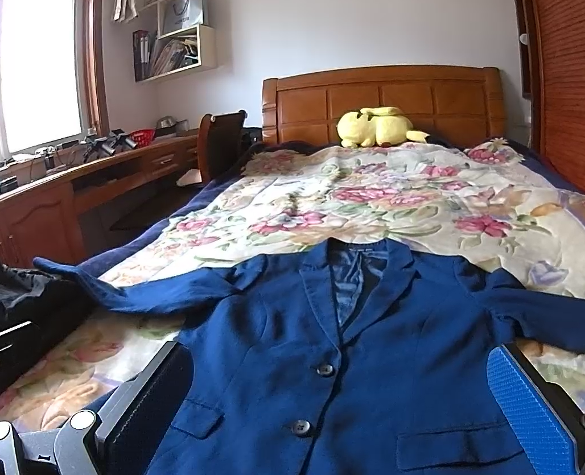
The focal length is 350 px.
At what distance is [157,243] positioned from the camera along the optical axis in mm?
947

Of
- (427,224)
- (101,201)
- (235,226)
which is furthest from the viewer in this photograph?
(101,201)

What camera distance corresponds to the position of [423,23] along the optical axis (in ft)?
5.41

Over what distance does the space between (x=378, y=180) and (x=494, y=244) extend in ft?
2.33

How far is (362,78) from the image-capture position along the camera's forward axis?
71.82 inches

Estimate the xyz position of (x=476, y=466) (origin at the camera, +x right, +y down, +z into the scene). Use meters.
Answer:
(0.148, 0.195, 0.225)

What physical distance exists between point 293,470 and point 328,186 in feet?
3.62

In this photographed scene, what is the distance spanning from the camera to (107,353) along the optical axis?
19.05 inches

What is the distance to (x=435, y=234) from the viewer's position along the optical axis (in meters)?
0.73

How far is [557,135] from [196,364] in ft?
5.09

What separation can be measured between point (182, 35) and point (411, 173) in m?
1.64

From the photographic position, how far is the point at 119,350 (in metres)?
0.49

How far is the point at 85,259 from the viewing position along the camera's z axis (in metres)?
1.30

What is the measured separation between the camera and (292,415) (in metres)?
0.33

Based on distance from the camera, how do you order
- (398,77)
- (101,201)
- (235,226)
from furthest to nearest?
(398,77) → (101,201) → (235,226)

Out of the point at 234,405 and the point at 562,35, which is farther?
the point at 562,35

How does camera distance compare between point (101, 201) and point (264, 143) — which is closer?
point (101, 201)

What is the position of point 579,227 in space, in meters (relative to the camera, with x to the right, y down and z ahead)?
(0.588, -0.026, 0.563)

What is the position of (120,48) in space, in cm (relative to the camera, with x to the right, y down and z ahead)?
(-113.0, -118.3, 183.3)

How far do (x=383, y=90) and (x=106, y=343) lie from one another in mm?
1805

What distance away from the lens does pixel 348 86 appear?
185.6cm

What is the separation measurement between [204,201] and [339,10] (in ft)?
4.58

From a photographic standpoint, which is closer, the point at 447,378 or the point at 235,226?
the point at 447,378
